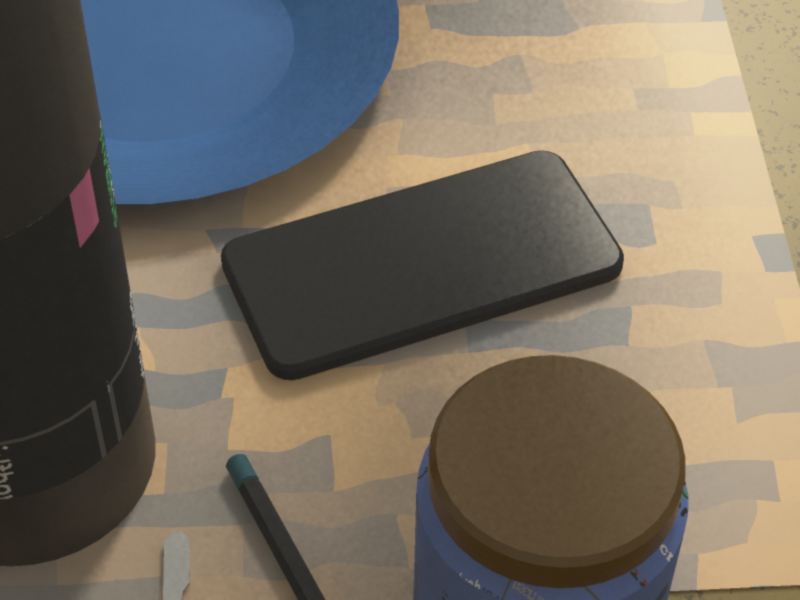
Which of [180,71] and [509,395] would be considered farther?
[180,71]

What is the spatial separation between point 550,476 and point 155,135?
279 mm

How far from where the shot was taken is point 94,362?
52.1cm

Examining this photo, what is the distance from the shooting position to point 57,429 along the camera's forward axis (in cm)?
52.7

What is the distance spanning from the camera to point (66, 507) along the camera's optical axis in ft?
1.83

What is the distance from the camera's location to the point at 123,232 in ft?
2.19

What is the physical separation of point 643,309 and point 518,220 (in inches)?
2.32

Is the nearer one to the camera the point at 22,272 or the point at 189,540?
the point at 22,272

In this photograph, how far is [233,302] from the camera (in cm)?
64.7

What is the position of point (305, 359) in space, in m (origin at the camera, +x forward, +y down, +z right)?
(0.619, 0.021, -0.034)

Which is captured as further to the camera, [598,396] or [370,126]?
[370,126]

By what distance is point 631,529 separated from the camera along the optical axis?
0.47m

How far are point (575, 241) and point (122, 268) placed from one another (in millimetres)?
200

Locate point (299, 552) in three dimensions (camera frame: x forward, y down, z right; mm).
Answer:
(573, 83, -33)

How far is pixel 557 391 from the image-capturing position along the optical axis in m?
0.50

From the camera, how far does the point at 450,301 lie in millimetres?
637

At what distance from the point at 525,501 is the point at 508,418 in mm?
28
